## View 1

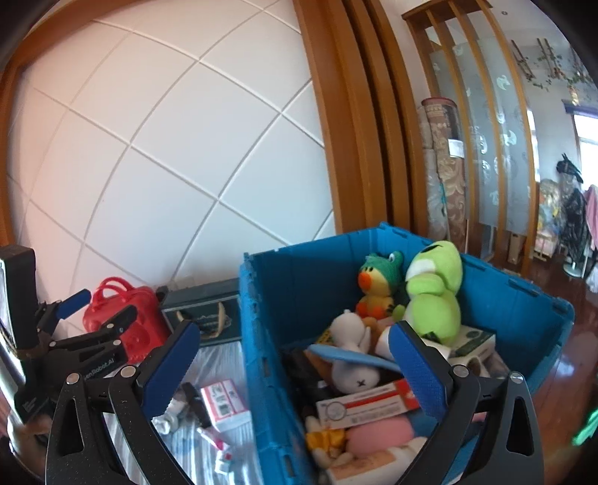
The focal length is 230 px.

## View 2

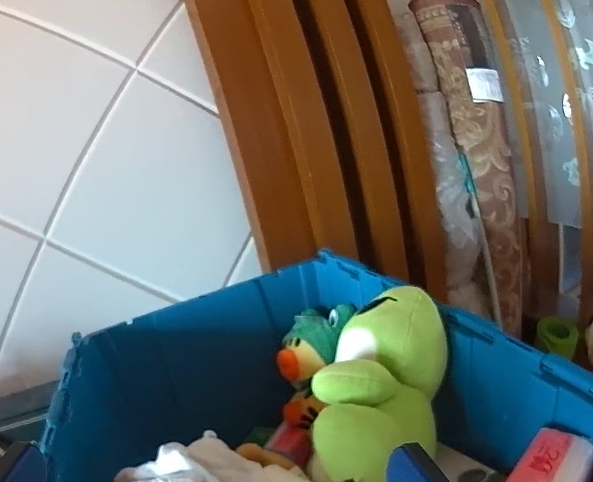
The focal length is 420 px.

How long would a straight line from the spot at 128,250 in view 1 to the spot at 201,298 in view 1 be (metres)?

About 0.39m.

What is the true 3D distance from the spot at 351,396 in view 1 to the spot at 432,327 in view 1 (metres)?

About 0.14m.

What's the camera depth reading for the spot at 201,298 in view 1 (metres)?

About 0.64m.

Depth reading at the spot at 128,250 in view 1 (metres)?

About 0.72m.

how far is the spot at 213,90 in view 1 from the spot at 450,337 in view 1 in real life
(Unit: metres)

About 0.99m.

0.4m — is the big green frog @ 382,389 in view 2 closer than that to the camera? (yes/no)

Yes.

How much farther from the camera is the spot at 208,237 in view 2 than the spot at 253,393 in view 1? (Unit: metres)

0.74m.

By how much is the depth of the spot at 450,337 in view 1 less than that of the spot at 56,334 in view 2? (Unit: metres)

0.52m.

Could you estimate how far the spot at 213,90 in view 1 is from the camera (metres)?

About 0.67m.

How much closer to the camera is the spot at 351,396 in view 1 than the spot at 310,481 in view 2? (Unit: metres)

0.04m.

